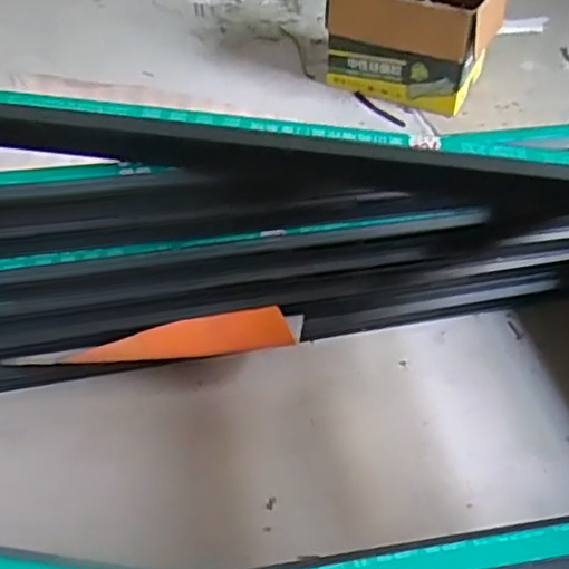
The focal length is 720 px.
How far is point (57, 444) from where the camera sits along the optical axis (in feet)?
3.324

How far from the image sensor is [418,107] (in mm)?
1684

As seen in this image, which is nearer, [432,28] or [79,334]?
[79,334]

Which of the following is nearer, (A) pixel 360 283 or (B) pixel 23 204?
(B) pixel 23 204

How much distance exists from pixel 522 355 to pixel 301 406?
39.3cm

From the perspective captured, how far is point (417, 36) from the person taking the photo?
1.574 meters

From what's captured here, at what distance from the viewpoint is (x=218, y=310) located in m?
1.041

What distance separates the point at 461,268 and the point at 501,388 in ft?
0.664

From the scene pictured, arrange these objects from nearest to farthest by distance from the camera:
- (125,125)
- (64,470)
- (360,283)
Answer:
(125,125) < (64,470) < (360,283)

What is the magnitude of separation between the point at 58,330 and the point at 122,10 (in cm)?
129.9

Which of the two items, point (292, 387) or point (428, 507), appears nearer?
point (428, 507)

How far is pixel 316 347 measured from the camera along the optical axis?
1.127 meters

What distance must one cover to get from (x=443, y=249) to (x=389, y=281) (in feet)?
0.312

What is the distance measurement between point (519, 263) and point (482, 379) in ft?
0.620

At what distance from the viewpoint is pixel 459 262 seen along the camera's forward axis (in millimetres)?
1078

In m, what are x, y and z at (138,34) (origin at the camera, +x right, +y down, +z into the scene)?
(-0.376, -0.646, 1.909)

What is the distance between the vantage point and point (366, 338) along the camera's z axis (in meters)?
1.165

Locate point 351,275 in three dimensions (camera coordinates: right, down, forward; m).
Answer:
(0.099, -0.013, 1.063)

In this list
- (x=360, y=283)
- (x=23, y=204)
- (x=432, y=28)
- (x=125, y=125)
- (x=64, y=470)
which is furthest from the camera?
(x=432, y=28)

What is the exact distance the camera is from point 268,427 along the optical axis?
1.014 meters

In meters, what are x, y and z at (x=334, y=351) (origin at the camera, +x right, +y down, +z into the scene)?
(0.078, 0.106, 1.122)

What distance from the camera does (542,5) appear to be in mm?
2108

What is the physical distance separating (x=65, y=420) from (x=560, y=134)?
2.539 ft
